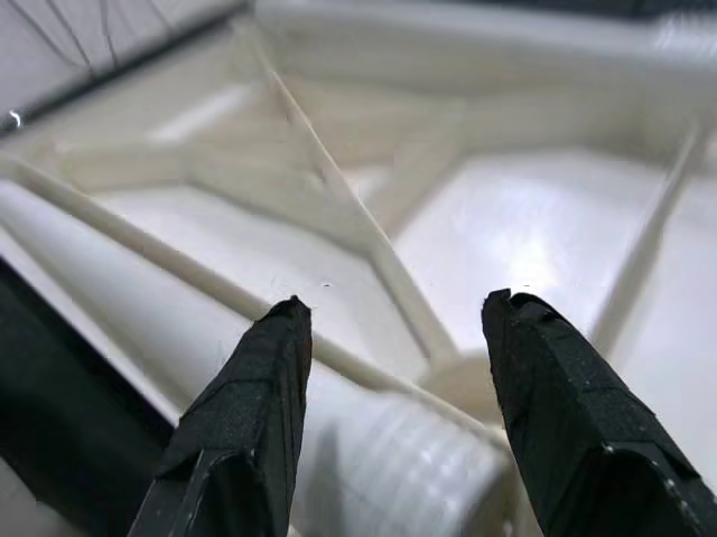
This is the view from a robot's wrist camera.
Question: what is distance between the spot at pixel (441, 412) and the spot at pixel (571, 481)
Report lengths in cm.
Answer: 5.4 cm

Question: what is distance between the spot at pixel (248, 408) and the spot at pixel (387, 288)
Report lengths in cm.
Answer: 12.6 cm

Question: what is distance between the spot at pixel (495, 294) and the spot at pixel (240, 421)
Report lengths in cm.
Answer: 6.0 cm

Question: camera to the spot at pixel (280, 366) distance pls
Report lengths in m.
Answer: 0.075 m

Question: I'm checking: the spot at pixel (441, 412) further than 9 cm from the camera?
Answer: yes

